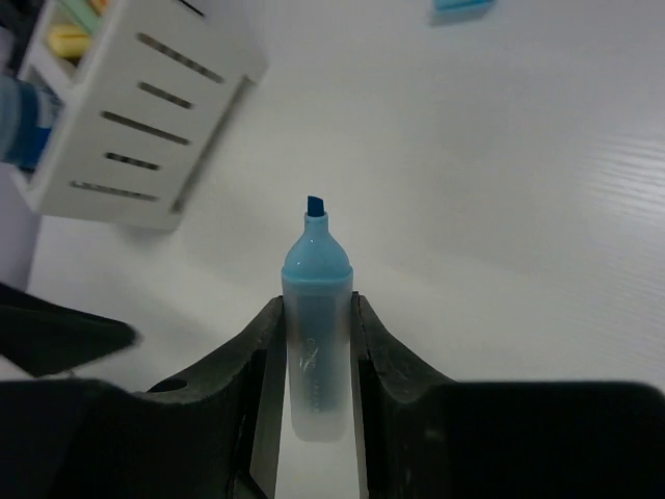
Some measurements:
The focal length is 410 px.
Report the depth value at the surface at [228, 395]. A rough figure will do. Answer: around 3 in
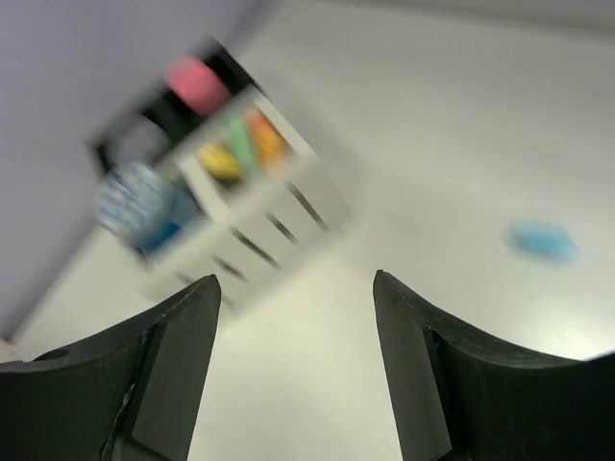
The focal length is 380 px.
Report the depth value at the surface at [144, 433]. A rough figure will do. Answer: around 3 in
